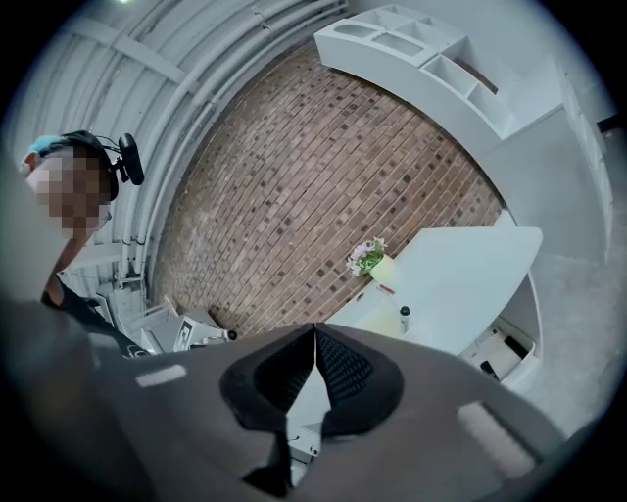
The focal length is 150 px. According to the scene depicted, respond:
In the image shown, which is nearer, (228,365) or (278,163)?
(228,365)

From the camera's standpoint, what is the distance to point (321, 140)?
73.8 centimetres

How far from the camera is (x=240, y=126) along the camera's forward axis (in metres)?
0.854

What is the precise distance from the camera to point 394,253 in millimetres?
720

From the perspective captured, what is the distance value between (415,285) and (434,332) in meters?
0.195

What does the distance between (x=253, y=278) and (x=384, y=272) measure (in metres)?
0.801

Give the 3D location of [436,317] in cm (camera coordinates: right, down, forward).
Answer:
(26.0, 14.0, 24.4)

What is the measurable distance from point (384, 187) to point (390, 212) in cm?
13.2

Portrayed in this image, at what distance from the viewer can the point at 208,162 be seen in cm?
95.8

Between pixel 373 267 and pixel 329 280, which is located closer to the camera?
pixel 373 267

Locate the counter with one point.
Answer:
[460,270]

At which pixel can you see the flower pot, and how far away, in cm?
(371, 260), 62.4 cm

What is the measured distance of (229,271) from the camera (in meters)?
1.000

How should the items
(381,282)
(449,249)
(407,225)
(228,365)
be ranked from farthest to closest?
(407,225) > (381,282) > (449,249) > (228,365)

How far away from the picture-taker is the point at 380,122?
642 mm

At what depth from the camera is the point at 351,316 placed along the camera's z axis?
2.034ft

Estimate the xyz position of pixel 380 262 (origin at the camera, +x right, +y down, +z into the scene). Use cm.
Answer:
(29.2, 4.9, 60.8)

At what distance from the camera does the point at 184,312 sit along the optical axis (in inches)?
49.76

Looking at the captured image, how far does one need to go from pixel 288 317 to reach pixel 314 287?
0.953 feet
